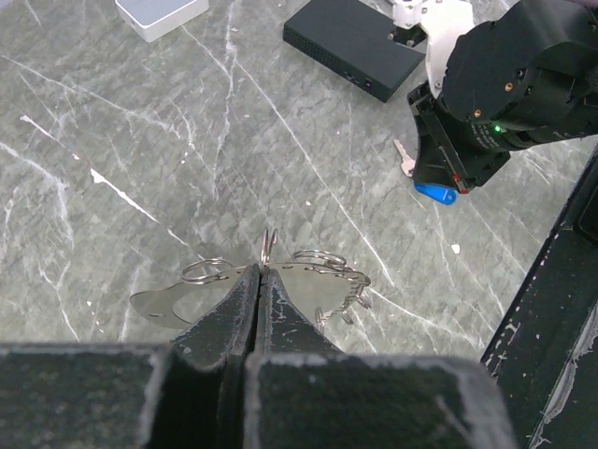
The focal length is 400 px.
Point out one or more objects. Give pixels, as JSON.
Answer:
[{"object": "keyring", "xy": [324, 281]}]

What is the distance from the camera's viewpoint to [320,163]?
45.3 centimetres

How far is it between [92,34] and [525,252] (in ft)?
1.88

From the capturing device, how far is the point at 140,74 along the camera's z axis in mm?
481

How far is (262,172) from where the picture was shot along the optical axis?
1.446 feet

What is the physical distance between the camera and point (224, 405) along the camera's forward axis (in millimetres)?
49

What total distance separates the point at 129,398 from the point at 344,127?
466 millimetres

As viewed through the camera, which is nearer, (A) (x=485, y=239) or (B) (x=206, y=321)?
(B) (x=206, y=321)

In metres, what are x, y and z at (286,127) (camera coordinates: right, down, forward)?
(-0.015, -0.112, 0.468)

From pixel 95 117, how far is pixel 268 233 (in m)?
0.25

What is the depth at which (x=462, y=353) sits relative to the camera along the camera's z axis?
38.5 cm

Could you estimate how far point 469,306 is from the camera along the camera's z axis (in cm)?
40.3

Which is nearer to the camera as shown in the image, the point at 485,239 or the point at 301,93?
the point at 485,239

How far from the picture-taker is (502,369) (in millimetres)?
381

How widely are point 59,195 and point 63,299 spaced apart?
0.11m

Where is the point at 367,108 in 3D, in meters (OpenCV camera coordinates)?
(0.082, -0.140, 0.489)

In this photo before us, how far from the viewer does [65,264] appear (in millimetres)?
382

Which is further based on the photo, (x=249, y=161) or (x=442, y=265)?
(x=249, y=161)
